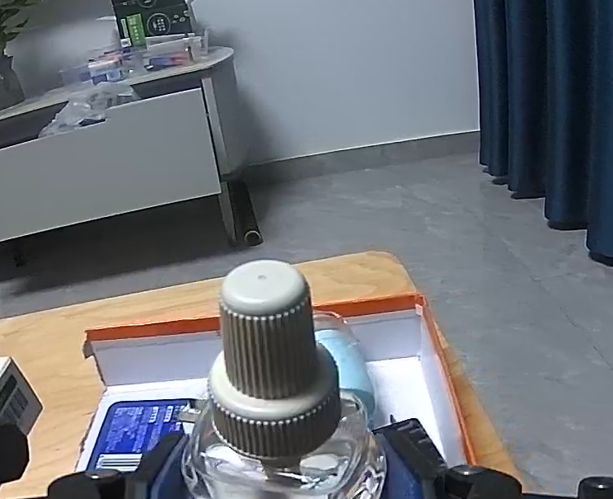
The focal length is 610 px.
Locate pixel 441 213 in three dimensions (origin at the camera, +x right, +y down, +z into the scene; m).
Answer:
(0.338, -0.093, 1.527)

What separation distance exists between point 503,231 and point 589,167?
10.59 inches

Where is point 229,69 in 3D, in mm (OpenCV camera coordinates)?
(-178, -426, 1410)

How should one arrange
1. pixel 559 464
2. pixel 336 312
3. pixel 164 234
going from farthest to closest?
pixel 164 234 > pixel 559 464 > pixel 336 312

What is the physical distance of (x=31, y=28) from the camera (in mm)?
1501

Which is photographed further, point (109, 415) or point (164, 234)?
point (164, 234)

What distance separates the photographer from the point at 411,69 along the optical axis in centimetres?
171.0

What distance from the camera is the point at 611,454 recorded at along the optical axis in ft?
2.52

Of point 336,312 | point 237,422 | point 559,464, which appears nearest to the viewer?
point 237,422

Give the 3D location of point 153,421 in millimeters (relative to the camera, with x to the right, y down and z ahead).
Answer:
(-85, 95, 328)

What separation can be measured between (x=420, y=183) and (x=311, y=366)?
64.71 inches

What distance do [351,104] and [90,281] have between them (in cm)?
87.5

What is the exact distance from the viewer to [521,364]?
3.201 ft

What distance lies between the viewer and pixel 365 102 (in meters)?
1.74

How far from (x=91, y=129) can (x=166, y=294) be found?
78.6cm

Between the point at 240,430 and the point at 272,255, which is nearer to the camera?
the point at 240,430

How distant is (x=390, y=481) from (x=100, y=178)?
1.23m

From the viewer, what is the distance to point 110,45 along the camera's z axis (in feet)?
5.15

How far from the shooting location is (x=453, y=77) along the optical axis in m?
1.73

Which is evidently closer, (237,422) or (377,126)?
(237,422)

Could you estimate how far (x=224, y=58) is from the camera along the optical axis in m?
1.37

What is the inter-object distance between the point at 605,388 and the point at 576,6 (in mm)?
776

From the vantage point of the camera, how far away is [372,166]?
183.7cm
